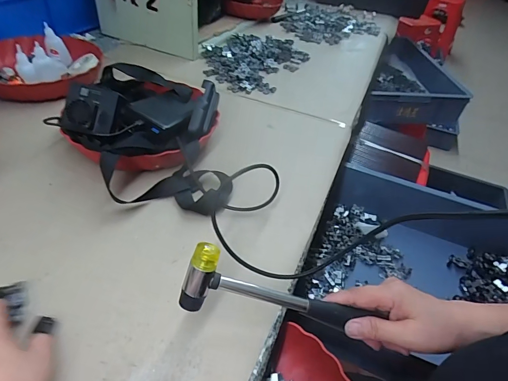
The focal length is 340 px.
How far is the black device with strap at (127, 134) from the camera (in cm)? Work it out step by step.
Edge pixels: (44, 122), (215, 122)
Actual size ~ 26.9 cm
Size in the image = 215 - 44 = 171 px
Depth = focal length * actual size / size in the image = 340 * 26.9 / 171 = 53.5 cm
